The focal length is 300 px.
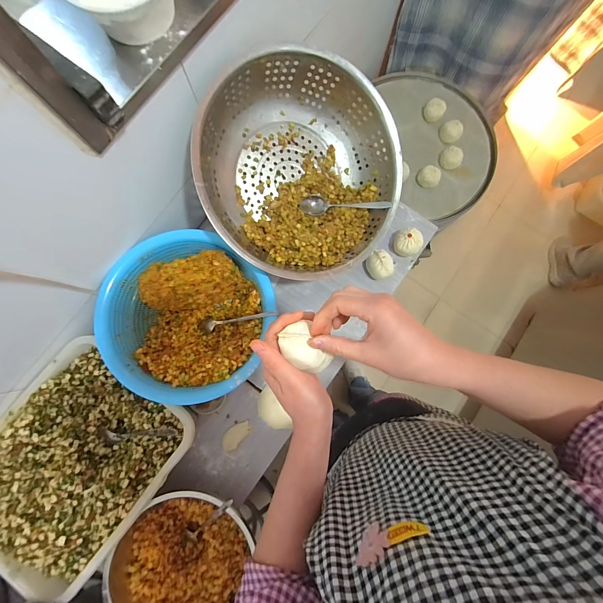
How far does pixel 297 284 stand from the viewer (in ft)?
2.364

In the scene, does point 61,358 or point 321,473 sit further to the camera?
point 61,358

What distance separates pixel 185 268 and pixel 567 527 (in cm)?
57.7

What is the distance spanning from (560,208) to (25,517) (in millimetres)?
2455

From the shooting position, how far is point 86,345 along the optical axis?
0.594m

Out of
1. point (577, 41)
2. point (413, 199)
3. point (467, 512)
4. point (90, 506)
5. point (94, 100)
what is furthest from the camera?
point (577, 41)

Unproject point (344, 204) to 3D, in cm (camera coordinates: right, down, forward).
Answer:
(9.3, -21.2, 65.4)

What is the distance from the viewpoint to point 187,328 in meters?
0.625

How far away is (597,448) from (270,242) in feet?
1.752

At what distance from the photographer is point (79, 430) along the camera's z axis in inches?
22.40

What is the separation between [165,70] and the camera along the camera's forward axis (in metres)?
0.414

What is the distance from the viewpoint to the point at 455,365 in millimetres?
285

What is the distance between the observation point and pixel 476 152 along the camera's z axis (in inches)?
40.53

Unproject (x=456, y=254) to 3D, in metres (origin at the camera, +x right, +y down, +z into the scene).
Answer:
(0.786, -0.237, 1.522)

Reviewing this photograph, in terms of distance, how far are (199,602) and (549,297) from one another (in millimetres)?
1736

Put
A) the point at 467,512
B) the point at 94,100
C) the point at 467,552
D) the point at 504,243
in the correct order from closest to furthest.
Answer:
the point at 467,552, the point at 467,512, the point at 94,100, the point at 504,243

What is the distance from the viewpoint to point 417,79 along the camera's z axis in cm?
107.5

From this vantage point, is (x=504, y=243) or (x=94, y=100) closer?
(x=94, y=100)

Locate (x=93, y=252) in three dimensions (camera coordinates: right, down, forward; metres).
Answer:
(-0.390, -0.093, 0.564)

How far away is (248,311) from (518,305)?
149.5 cm

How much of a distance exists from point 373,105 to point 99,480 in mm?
859

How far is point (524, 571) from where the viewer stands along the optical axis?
0.677 feet

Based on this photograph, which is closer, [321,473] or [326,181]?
[321,473]
